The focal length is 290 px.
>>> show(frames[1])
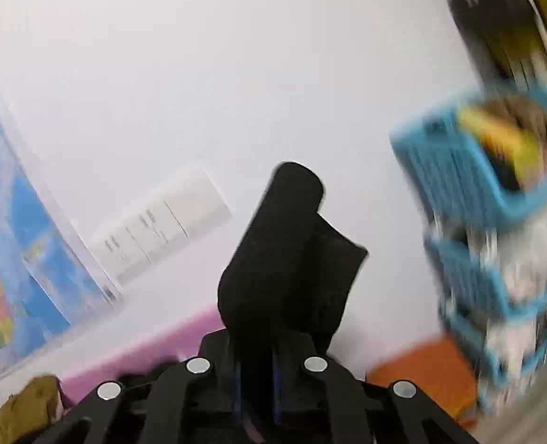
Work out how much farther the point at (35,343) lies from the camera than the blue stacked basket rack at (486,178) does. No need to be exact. Roughly 6 inches
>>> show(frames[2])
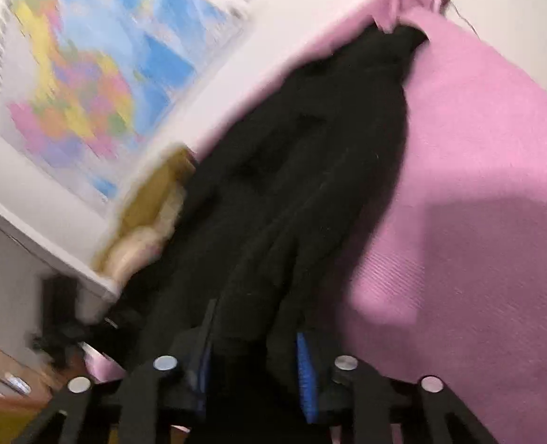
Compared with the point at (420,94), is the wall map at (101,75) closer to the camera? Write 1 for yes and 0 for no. 0
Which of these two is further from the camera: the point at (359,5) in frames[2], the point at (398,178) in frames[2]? The point at (359,5) in frames[2]
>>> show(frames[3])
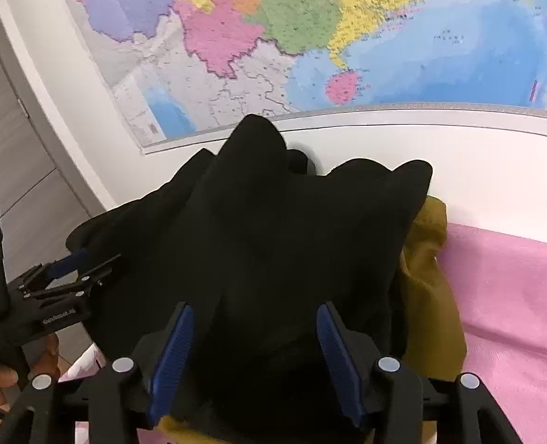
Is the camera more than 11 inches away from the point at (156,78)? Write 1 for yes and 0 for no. 1
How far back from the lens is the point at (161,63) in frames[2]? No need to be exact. Roughly 21 inches
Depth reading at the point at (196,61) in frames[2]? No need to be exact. Roughly 20 inches
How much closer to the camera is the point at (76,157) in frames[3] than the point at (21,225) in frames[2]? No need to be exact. 11 inches
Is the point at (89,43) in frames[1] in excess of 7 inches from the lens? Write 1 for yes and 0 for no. 1
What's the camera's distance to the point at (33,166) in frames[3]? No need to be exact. Roughly 35 inches
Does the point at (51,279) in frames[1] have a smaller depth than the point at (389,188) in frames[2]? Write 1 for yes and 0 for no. 0
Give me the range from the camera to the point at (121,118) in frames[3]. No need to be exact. Roughly 20 inches
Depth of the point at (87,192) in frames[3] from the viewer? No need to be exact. Roughly 43 inches
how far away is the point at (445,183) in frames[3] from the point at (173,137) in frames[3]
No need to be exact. Roughly 15 inches
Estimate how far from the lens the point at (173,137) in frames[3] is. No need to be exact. Roughly 17 inches
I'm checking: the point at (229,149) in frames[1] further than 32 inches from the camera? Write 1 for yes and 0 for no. 0
